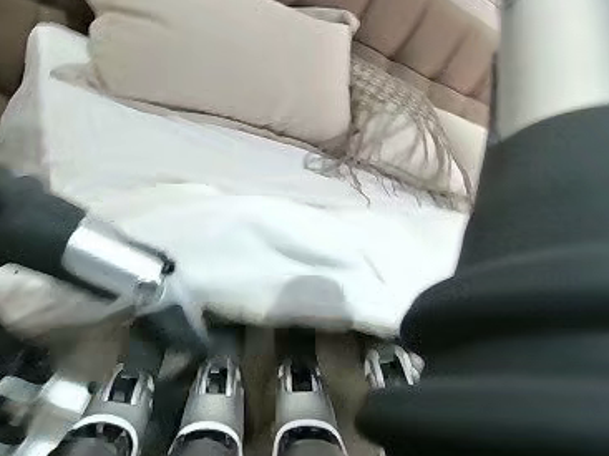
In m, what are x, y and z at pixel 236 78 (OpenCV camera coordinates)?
(-0.135, -0.297, 0.989)

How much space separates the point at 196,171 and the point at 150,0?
1.274 feet

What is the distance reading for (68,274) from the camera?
0.380 feet

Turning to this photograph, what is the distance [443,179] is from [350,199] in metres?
0.391

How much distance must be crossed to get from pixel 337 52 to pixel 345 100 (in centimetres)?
13.8

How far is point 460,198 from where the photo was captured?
1349mm

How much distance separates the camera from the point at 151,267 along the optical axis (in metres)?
0.126

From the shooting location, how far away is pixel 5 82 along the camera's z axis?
0.973 metres

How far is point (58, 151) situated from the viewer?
0.657 metres

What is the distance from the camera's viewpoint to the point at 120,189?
0.642 m

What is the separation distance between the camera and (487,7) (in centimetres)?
177.6

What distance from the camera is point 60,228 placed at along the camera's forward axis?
0.114 metres

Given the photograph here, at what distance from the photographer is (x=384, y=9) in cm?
140.9

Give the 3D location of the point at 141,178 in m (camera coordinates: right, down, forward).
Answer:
(-0.225, -0.069, 0.685)

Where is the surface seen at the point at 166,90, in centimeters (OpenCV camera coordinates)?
(-25.0, -25.1, 89.6)
